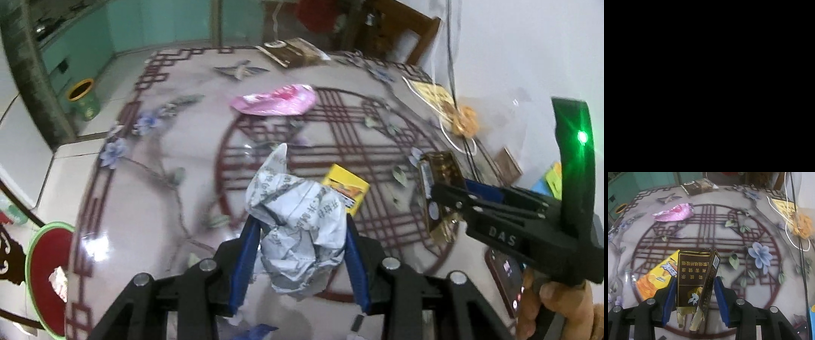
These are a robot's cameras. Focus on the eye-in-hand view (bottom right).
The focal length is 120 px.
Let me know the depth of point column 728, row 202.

0.425 m

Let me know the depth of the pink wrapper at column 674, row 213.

0.358 m

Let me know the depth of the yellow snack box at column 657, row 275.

0.228 m

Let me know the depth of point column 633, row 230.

0.358 m

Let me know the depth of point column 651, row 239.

0.331 m

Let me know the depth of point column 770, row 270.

0.271 m

